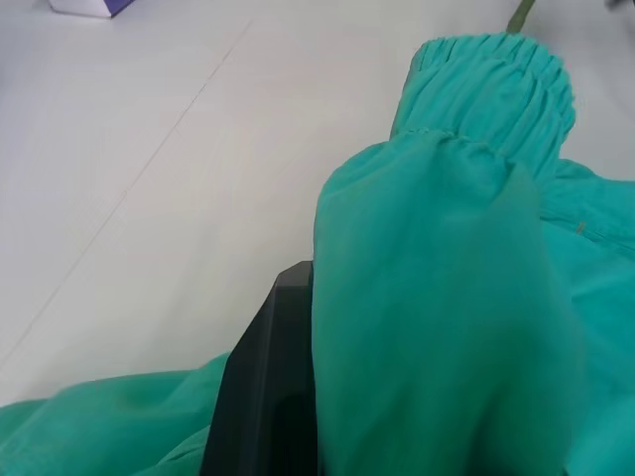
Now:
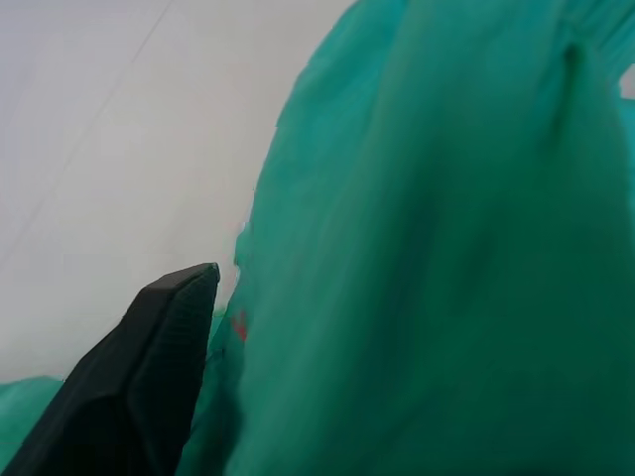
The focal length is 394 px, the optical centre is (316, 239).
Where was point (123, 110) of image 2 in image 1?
[172, 159]
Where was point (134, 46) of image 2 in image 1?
[184, 102]
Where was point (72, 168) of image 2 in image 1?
[124, 208]
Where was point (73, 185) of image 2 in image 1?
[124, 224]
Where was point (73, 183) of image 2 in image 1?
[124, 222]
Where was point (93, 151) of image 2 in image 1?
[144, 194]
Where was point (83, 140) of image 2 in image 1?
[135, 184]
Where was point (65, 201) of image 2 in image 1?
[117, 238]
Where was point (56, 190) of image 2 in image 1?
[108, 228]
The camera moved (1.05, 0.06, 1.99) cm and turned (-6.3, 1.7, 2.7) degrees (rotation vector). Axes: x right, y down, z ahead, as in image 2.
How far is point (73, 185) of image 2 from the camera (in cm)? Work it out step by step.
Match in image 1: (124, 224)
Lens distortion: small
With the camera's turn undone = (124, 224) rotated by (6.3, -1.7, -2.7) degrees = (106, 189)
Disparity in x = 106 - 73 = 33 px
Pixels from centre = 106 - 316 = -210 px
Depth = (focal length × move right - pixels from centre × move ahead) / disparity = (394 × 1.05 - (-210) × 1.99) / 33 = (413.7 - (-417.9)) / 33 = 831.6 / 33 = 25.2 cm
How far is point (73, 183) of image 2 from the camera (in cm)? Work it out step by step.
Match in image 1: (124, 222)
Lens distortion: small
With the camera's turn undone = (124, 222) rotated by (6.3, -1.7, -2.7) degrees = (106, 187)
Disparity in x = 106 - 73 = 33 px
Pixels from centre = 106 - 316 = -210 px
Depth = (focal length × move right - pixels from centre × move ahead) / disparity = (394 × 1.05 - (-210) × 1.99) / 33 = (413.7 - (-417.9)) / 33 = 831.6 / 33 = 25.2 cm
